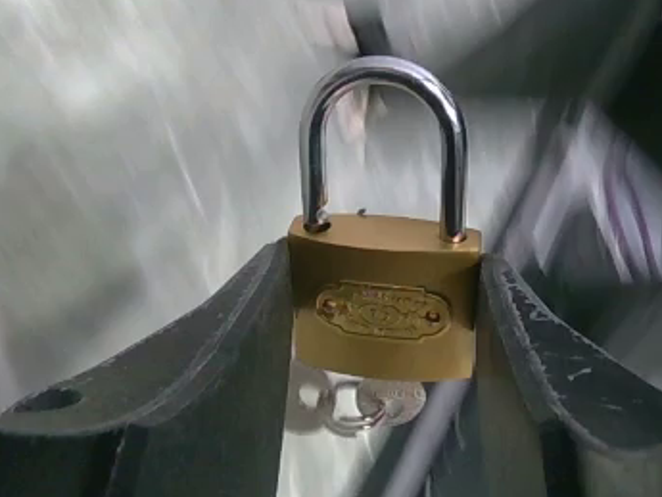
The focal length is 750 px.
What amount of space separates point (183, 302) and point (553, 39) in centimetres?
14.4

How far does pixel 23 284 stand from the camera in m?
0.215

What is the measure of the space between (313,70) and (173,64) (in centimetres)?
7.4

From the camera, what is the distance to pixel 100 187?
0.773ft

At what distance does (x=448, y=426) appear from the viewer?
355 mm

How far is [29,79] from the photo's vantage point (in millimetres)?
223

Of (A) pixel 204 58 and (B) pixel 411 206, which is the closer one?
(A) pixel 204 58

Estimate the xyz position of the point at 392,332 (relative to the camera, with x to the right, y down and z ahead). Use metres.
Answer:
(0.012, 0.016, 0.148)

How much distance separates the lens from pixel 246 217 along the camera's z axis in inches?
10.95

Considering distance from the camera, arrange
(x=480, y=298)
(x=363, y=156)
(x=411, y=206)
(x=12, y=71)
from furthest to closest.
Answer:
(x=411, y=206) > (x=363, y=156) > (x=12, y=71) > (x=480, y=298)

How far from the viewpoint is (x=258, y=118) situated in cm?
28.9

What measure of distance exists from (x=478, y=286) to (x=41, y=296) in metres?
0.132

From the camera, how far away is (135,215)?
0.799ft

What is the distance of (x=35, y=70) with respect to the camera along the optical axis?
22.4 centimetres

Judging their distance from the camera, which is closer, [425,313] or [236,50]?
[425,313]

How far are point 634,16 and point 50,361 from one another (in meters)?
0.180

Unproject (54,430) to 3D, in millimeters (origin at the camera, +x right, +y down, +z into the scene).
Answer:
(-22, 14, 65)

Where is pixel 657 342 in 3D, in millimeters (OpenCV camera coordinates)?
(57, 16, 127)

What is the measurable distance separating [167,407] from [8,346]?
14.8 cm

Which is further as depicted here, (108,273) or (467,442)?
(467,442)

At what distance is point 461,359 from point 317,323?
2.9 cm

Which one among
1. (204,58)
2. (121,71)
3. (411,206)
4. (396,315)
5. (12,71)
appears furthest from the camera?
(411,206)

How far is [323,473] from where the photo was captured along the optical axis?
0.948ft
